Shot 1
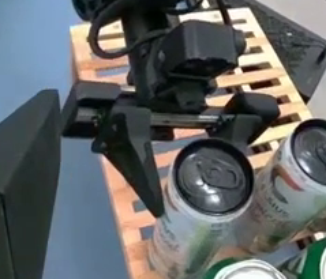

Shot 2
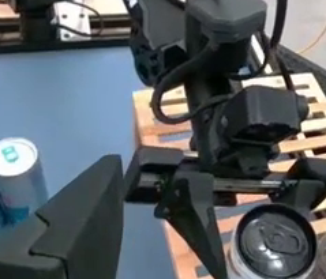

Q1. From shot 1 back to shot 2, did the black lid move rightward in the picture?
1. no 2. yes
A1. 2

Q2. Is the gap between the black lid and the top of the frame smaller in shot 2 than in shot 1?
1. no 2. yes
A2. 1

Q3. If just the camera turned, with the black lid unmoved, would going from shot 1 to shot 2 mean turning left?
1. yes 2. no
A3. 1

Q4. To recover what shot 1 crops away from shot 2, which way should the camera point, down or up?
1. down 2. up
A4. 2

